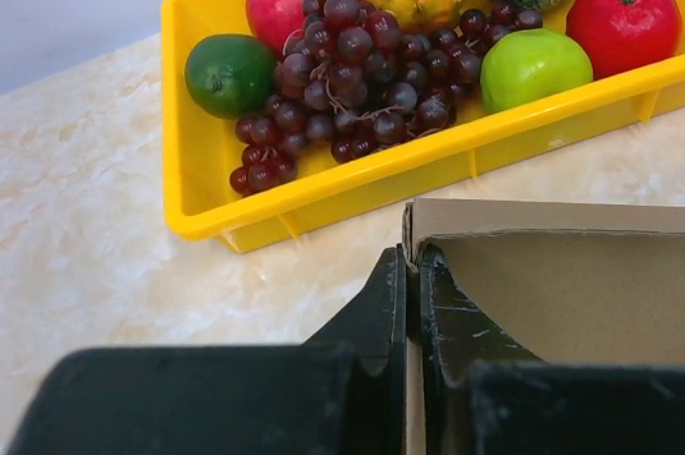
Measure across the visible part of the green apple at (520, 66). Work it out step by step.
Real size ≈ 6.5 cm
Opposite edges: (481, 80), (580, 47)
Size in the image = √((580 − 481)² + (80 − 47)²) = 104 px
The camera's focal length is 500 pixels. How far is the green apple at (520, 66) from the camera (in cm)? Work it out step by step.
Distance from the camera = focal length × real size / size in the image = 500 × 6.5 / 104 = 31.2 cm
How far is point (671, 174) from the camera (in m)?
0.329
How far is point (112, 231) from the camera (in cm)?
36.8
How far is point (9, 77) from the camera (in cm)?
46.7
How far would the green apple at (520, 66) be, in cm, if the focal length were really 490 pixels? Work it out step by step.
Distance from the camera = focal length × real size / size in the image = 490 × 6.5 / 104 = 30.6 cm
